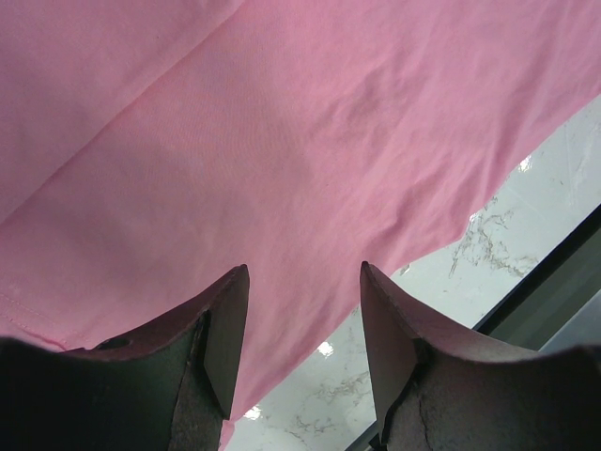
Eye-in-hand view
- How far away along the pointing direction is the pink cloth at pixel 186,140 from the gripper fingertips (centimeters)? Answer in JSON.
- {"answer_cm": 4.8}
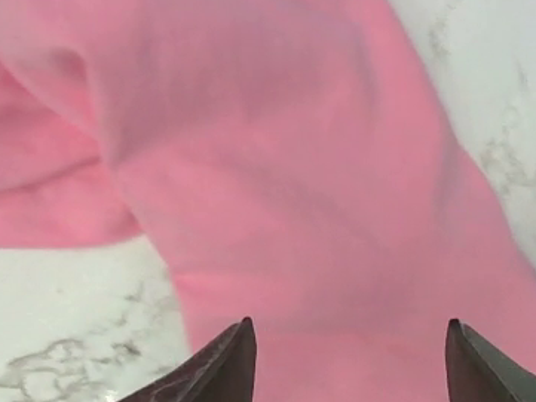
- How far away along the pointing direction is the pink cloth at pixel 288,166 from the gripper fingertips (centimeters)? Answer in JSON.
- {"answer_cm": 14.6}
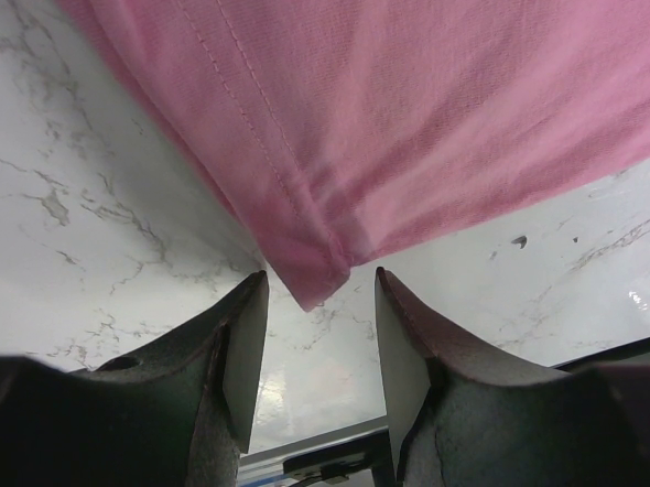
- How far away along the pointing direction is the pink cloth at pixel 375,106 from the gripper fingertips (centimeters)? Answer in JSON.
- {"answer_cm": 0.9}
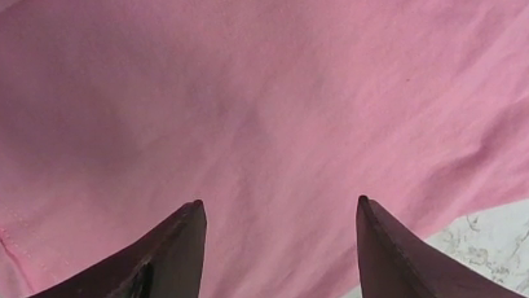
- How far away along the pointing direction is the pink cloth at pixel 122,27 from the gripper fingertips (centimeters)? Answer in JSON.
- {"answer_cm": 3.8}
